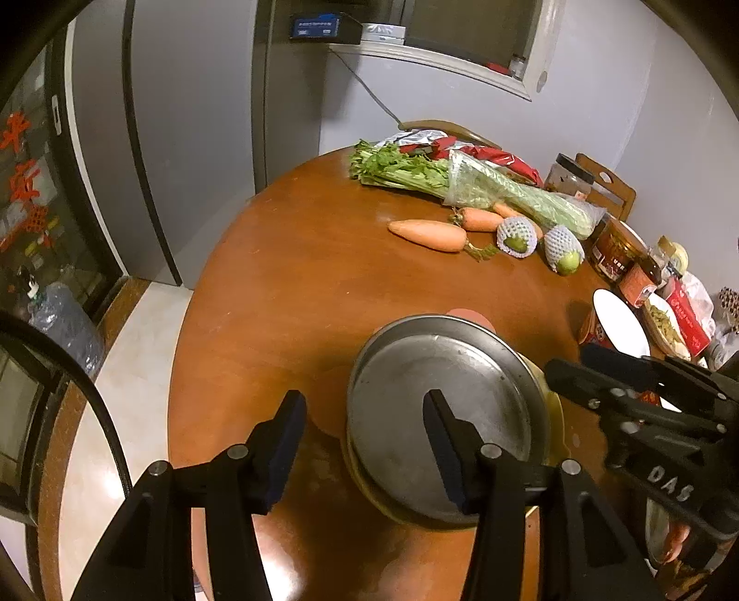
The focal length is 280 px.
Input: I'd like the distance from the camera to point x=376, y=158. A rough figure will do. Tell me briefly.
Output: About 13 inches from the camera.
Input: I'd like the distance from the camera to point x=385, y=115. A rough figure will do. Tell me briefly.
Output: About 41 inches from the camera.
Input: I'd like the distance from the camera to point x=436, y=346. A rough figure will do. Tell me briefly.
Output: About 8 inches from the camera.
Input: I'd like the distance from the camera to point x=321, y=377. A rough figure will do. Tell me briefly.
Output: About 8 inches from the camera.
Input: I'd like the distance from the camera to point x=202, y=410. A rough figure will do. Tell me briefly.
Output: About 7 inches from the camera.
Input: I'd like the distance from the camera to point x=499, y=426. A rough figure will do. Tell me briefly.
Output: About 6 inches from the camera.
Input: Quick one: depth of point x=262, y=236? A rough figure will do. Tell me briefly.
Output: Roughly 11 inches.
